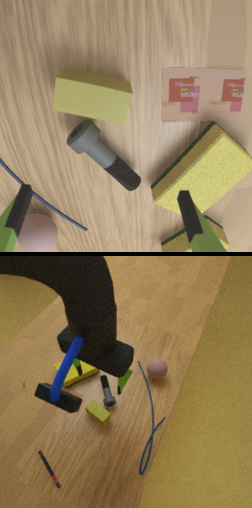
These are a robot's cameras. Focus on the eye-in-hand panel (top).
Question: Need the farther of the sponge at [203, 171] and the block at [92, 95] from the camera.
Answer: the sponge

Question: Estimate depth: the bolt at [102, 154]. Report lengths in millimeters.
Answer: 199 millimetres

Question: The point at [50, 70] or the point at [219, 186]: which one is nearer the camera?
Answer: the point at [50, 70]

